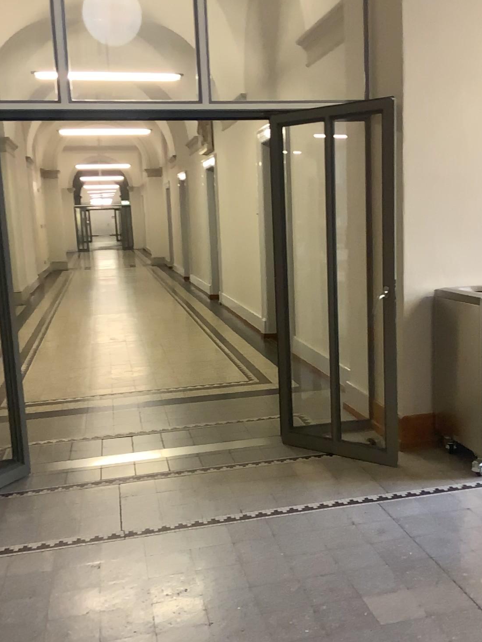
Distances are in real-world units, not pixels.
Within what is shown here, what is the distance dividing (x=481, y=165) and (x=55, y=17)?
2.67 meters

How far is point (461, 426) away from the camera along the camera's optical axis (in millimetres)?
4065

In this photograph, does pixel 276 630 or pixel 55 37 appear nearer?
pixel 276 630

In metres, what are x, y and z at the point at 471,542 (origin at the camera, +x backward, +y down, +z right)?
(-3.11, 0.99, 1.04)

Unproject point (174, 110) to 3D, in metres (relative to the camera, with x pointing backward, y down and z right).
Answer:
(-4.20, -1.27, -0.40)

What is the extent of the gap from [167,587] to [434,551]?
45.9 inches

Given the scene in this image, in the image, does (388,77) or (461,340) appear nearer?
(461,340)

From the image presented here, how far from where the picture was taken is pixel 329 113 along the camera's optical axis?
4.07m

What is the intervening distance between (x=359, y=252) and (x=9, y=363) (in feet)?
7.82

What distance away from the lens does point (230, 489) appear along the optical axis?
3871 mm

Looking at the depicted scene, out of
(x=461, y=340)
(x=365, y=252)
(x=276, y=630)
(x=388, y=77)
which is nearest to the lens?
(x=276, y=630)

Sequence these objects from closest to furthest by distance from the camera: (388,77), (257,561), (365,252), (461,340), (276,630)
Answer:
(276,630) → (257,561) → (461,340) → (388,77) → (365,252)

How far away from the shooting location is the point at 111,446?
4.67m

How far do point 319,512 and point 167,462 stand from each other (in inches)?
46.1

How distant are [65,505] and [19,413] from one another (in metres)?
0.71

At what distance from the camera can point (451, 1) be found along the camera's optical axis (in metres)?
4.05

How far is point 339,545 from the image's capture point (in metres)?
3.16

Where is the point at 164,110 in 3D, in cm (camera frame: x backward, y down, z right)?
(-419, -126, -46)

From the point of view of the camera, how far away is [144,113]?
4.14 metres

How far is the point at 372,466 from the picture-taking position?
161 inches

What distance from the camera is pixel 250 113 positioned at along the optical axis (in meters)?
4.27

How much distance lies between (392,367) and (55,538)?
2211 mm

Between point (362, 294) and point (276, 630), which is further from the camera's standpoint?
point (362, 294)
